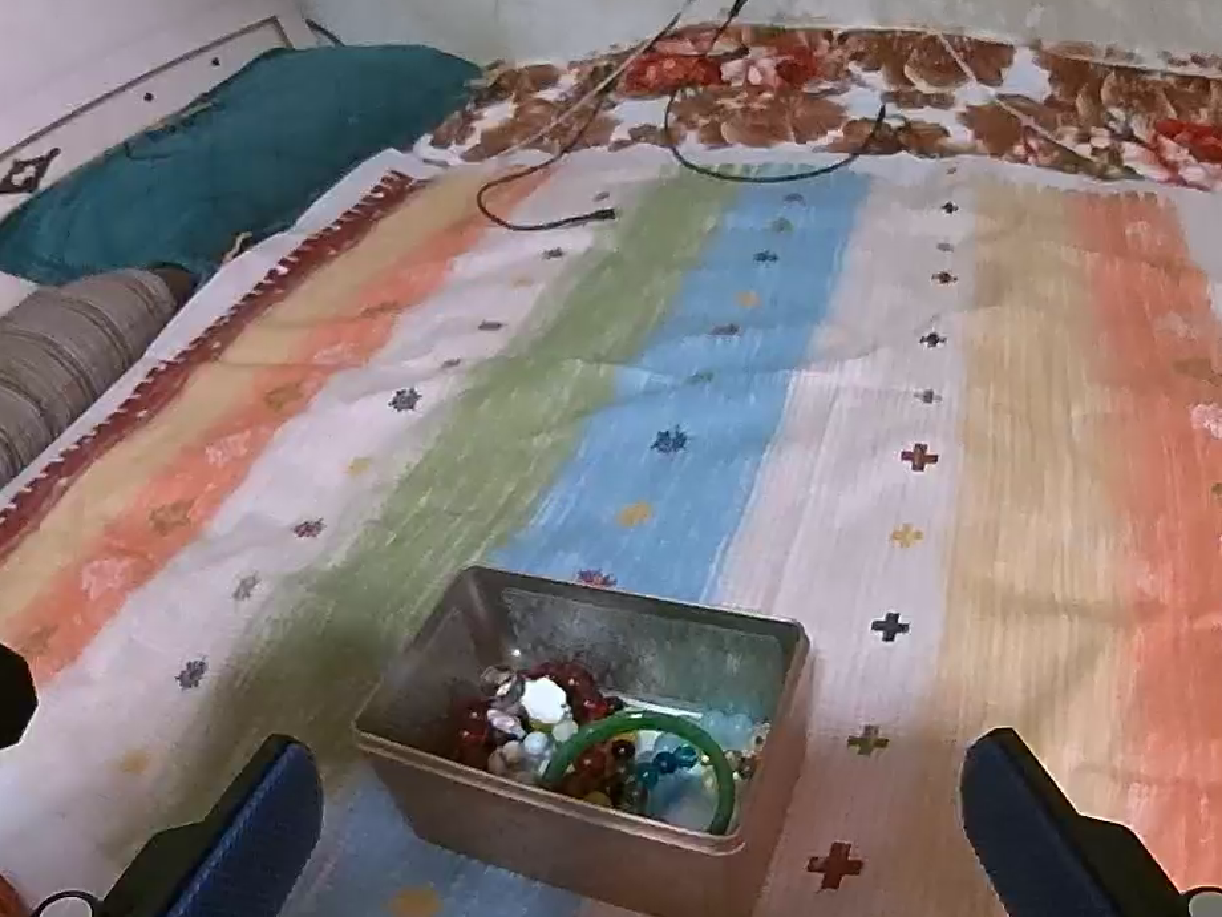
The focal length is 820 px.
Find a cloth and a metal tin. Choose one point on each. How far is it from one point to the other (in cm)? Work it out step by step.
Cloth: at (40, 367), depth ≈ 61.4 cm
Metal tin: at (652, 650), depth ≈ 31.9 cm
Offset across the image ≈ 62.5 cm
Depth offset = 61.4 − 31.9 = 29.5 cm
Straight-line distance = √(offset across the image² + depth offset²) = √(62.5² + 29.5²) = 69.1 cm
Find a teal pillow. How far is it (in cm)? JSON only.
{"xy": [268, 140], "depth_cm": 84.8}
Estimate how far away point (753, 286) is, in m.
0.590
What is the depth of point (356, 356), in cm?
60.1
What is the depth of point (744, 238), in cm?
65.0
